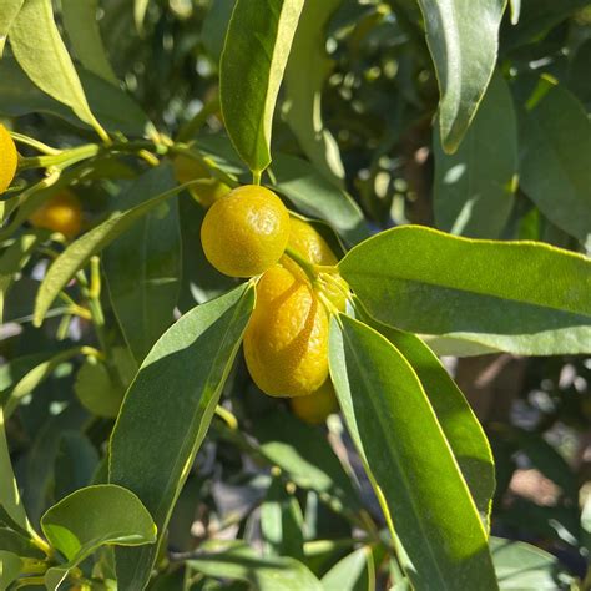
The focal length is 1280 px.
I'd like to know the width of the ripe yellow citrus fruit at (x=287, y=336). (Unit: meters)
0.023m.

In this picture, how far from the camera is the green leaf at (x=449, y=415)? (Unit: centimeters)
35.2cm.

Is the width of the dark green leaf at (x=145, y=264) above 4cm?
No.

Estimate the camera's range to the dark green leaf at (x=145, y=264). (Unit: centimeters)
40.7cm.

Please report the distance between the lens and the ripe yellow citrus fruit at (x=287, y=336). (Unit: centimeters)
34.5cm.

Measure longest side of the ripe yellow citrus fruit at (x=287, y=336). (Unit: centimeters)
3.6cm.

